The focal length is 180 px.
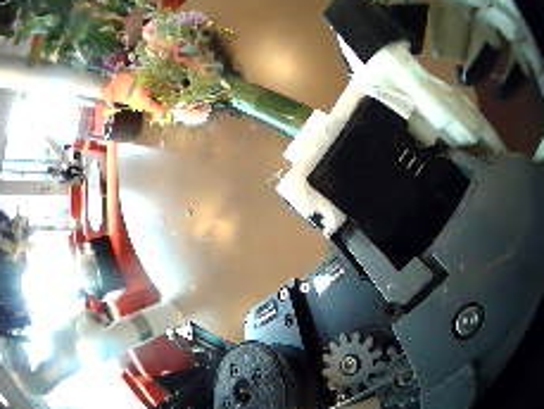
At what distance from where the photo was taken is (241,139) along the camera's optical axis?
0.851 feet

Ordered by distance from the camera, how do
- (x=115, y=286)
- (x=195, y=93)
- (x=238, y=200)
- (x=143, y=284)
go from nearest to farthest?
(x=195, y=93), (x=238, y=200), (x=115, y=286), (x=143, y=284)

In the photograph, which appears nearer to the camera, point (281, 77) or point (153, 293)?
point (281, 77)

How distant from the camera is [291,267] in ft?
0.815

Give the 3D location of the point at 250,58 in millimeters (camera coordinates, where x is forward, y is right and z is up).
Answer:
(232, -25, 236)

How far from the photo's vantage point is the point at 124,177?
46.1 cm

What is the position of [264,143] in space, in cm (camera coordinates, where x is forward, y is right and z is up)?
(24.4, -0.8, 8.4)

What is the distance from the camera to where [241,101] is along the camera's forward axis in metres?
0.194

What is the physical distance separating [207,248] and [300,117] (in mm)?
263

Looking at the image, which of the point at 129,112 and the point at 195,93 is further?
the point at 129,112

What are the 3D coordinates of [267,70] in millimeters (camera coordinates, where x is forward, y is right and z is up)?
(225, 1, 199)

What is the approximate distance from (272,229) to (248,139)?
136 millimetres

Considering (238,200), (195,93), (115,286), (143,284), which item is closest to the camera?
(195,93)

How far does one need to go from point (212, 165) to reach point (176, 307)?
371 millimetres

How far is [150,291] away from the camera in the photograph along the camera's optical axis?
4.102 feet

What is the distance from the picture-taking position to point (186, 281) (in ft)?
1.156

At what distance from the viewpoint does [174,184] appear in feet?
1.113

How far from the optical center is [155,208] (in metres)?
0.381

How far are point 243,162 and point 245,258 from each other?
147 millimetres

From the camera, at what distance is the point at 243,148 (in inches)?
10.22

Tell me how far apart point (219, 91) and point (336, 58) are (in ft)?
0.535

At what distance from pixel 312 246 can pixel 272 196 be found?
84 millimetres

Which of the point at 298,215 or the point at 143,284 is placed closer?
the point at 298,215
